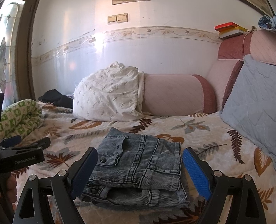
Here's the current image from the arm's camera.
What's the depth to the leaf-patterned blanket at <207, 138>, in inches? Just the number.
14.5
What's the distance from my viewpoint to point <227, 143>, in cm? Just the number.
32.3
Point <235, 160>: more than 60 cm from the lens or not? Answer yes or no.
No.
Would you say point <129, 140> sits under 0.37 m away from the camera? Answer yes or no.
Yes.
